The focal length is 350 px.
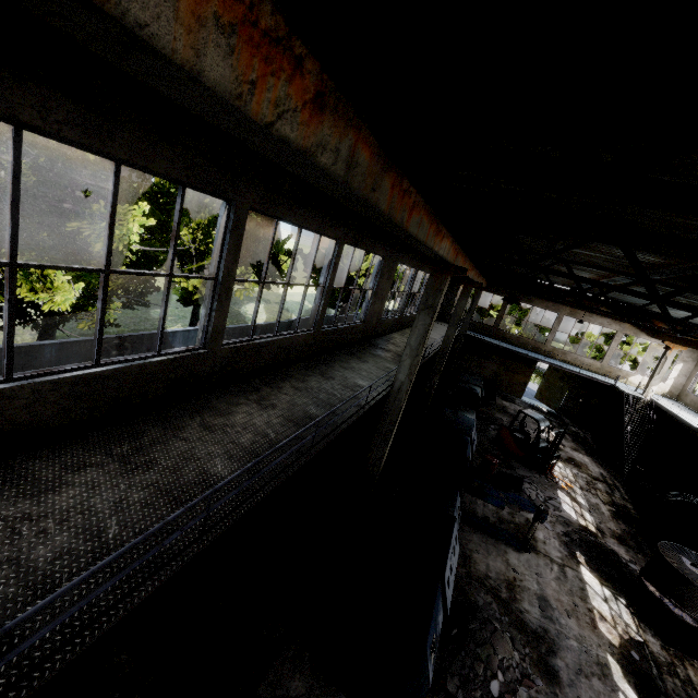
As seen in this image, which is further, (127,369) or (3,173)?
(3,173)

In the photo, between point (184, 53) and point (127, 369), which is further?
point (127, 369)

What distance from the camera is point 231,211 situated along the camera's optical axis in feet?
18.9

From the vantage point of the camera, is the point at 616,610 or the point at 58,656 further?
the point at 616,610

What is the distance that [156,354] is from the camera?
5461 millimetres

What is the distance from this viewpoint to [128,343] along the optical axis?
10.2 metres

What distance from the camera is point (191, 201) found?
33.7 ft

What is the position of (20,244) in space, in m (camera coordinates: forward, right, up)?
(8.96, -8.44, 2.67)

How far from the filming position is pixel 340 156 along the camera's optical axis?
2.43m

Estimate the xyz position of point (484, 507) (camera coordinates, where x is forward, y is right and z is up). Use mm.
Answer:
(12977, 5049, -5900)

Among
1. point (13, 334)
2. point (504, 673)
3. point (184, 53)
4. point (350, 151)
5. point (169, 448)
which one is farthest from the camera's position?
point (504, 673)

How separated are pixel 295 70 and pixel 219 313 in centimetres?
503

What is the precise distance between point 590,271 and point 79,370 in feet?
62.1

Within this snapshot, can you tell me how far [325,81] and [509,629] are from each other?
11266mm

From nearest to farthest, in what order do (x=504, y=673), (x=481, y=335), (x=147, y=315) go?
(x=504, y=673) < (x=147, y=315) < (x=481, y=335)

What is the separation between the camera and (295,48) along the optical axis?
5.64 feet

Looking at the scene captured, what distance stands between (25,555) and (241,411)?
3564 millimetres

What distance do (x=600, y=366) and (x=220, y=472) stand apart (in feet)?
99.6

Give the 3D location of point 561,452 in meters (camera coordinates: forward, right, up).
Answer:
(20.55, 12.49, -6.07)

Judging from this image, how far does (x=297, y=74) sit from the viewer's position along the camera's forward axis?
1.79 metres

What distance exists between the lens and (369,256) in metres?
28.8

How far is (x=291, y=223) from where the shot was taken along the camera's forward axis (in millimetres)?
7344

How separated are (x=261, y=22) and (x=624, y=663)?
528 inches
